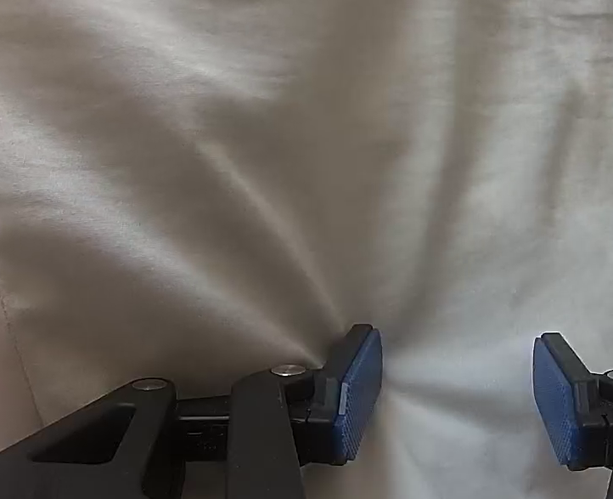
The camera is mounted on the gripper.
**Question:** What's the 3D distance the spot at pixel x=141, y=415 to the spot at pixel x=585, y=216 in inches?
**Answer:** 6.2 inches

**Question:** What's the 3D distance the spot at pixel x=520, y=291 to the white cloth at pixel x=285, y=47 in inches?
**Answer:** 3.5 inches

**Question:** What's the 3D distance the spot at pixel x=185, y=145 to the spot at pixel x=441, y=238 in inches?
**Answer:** 2.9 inches

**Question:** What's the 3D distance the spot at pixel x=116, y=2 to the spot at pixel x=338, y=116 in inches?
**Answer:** 2.3 inches

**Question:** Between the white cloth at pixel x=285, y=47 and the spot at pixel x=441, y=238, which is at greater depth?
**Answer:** the spot at pixel x=441, y=238

